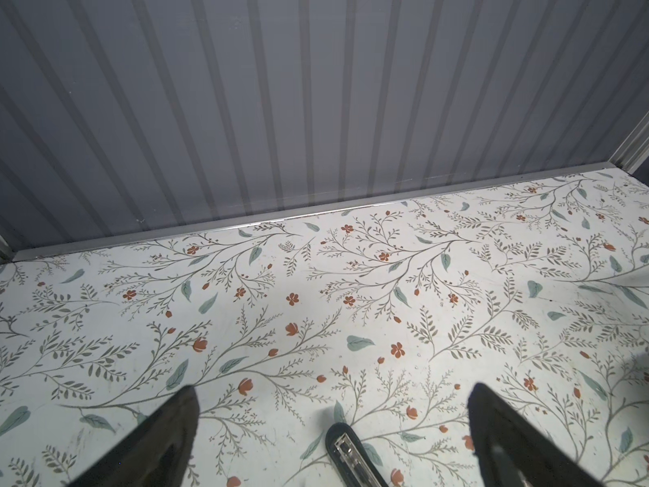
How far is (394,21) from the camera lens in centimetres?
33.9

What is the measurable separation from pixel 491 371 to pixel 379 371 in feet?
0.410

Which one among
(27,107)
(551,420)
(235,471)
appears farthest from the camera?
(27,107)

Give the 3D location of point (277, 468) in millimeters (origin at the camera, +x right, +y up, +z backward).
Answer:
(-42, -190, -247)

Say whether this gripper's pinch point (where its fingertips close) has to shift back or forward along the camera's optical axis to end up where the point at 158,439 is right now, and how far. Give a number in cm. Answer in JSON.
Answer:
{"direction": "back", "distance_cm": 1.9}

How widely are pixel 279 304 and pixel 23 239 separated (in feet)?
1.393

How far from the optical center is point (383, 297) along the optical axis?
1.185 feet

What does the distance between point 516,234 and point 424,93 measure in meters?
0.257

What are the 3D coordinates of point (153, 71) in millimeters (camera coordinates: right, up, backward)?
(-201, 188, -327)

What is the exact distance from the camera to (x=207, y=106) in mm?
363

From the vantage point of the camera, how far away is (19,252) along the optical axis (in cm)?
43.0

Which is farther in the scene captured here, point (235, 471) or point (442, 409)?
point (442, 409)

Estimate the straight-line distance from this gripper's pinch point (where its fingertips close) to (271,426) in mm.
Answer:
216

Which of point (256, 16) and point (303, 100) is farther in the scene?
point (303, 100)

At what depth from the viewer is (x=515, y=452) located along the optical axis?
0.226 ft

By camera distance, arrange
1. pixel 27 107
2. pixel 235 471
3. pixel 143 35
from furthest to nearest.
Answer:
pixel 27 107, pixel 143 35, pixel 235 471

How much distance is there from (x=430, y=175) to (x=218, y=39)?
1.321ft

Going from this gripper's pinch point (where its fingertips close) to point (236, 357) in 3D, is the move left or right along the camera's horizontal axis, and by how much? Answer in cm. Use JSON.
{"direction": "left", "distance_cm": 10.1}

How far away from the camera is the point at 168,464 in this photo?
0.082 m

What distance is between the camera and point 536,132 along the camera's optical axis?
50.6 cm

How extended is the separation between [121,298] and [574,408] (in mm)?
538

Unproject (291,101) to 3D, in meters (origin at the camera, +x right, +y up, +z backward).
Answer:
(-0.046, 0.184, -0.381)

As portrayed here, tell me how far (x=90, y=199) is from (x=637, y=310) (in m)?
0.777

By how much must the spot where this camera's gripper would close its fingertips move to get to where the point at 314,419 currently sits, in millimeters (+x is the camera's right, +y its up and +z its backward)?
(-12, -113, -178)

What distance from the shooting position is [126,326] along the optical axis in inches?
13.29

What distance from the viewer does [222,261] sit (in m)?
0.401
